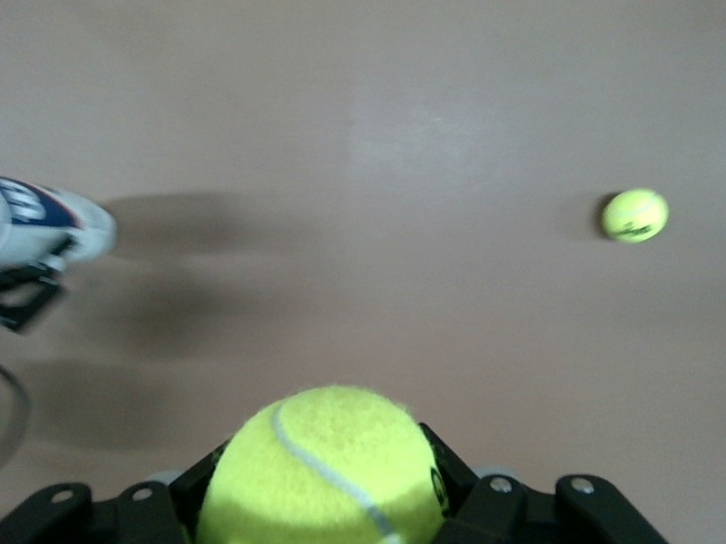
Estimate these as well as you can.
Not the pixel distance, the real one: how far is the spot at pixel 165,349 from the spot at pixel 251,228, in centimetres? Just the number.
20.6

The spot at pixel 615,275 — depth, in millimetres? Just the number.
619

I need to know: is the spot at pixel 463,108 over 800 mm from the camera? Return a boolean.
false

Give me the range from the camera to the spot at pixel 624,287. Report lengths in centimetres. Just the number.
62.4

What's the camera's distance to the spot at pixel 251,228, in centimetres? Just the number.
56.9

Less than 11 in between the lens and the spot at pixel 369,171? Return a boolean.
false

